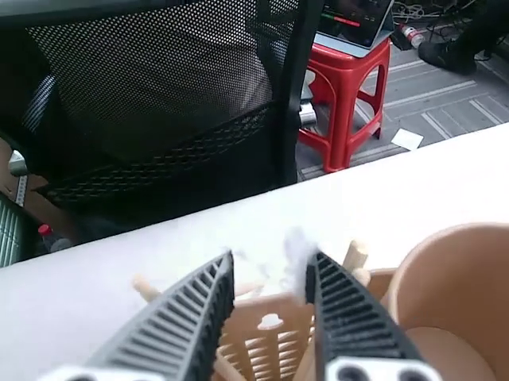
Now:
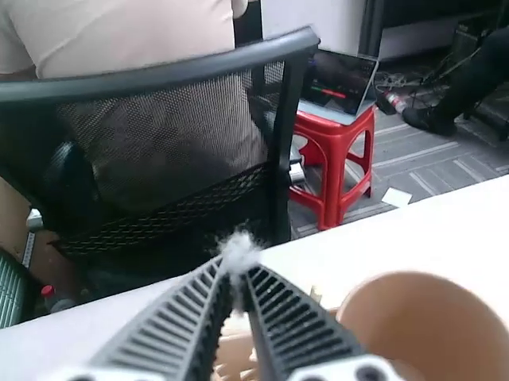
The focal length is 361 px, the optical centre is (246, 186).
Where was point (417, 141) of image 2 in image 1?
[432, 79]
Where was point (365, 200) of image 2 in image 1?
[374, 141]
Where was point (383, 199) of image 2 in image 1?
[393, 141]
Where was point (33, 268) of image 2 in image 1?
[27, 207]
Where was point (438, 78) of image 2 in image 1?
[460, 10]
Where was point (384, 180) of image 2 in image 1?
[395, 121]
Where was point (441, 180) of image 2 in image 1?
[454, 122]
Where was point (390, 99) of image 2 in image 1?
[406, 32]
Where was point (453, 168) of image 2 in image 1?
[469, 109]
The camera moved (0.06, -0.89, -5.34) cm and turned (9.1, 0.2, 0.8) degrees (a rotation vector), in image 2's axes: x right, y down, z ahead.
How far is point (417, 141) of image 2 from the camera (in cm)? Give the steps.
Match in image 1: (432, 79)
Lens distortion: small
Without the rotation = (432, 79) rotated by (-9.1, -0.2, -0.8) degrees = (423, 137)
Parallax in x = 423 - 417 = 6 px, too small to triangulate
Depth ≈ 159.4 cm
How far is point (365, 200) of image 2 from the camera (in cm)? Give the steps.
Match in image 1: (374, 141)
Lens distortion: small
Without the rotation = (374, 141) rotated by (-9.1, -0.2, -0.8) degrees = (371, 197)
Parallax in x = 371 - 365 = 6 px, too small to triangulate
Depth ≈ 137.7 cm
